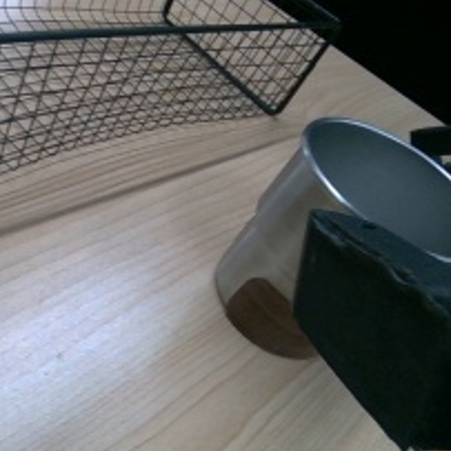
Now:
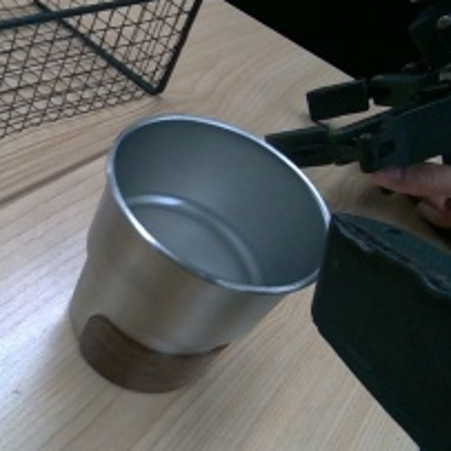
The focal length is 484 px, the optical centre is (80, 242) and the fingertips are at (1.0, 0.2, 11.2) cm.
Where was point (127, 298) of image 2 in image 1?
[289, 266]
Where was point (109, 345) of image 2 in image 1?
[265, 306]
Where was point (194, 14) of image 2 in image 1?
[326, 46]
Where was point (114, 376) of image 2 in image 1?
[257, 336]
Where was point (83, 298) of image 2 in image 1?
[238, 265]
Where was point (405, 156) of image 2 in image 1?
out of view
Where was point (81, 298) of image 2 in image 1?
[234, 266]
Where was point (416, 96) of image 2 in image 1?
out of view
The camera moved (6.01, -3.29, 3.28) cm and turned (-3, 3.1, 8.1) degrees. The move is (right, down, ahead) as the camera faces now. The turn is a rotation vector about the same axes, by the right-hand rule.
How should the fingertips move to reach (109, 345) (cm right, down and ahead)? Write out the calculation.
Same point in image 1: (265, 306)
Lens distortion: small
Corrected for the turn = (265, 306) rotated by (3, -3.1, -8.1) degrees = (240, 255)
Parallax in x = 240 - 109 = 131 px
Pixels from centre = 240 - 80 = 160 px
Depth = (focal length * move right - pixels from centre * move ahead) / parallax = (484 * 6.01 - 160 * 3.28) / 131 = (2908.84 - 524.8) / 131 = 2384.04 / 131 = 18.2 cm
Right of the camera = (x - centre x) * depth / focal length = (109 - 80) * 18.2 / 484 = 1.1 cm
Down from the camera = (y - centre y) * depth / focal length = (345 - 242) * 18.2 / 484 = 3.9 cm
Offset = (right, down, depth) - fingertips = (1.1, 3.9, 18.2) - (1.0, 0.2, 11.2) = (0.1, 3.7, 7.0) cm
If I closed now, would that point be between the fingertips? no
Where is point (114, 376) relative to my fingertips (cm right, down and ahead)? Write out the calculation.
Same point in image 1: (257, 336)
Lens distortion: small
Corrected for the turn = (257, 336) rotated by (3, -3.1, -8.1) degrees = (236, 285)
Parallax in x = 236 - 114 = 122 px
Pixels from centre = 236 - 80 = 156 px
Depth = (focal length * move right - pixels from centre * move ahead) / parallax = (484 * 6.01 - 156 * 3.28) / 122 = (2908.84 - 511.68) / 122 = 2397.16 / 122 = 19.6 cm
Right of the camera = (x - centre x) * depth / focal length = (114 - 80) * 19.6 / 484 = 1.4 cm
Down from the camera = (y - centre y) * depth / focal length = (376 - 242) * 19.6 / 484 = 5.4 cm
Offset = (right, down, depth) - fingertips = (1.4, 5.4, 19.6) - (1.0, 0.2, 11.2) = (0.4, 5.2, 8.4) cm
If I closed now, would that point be between the fingertips? no
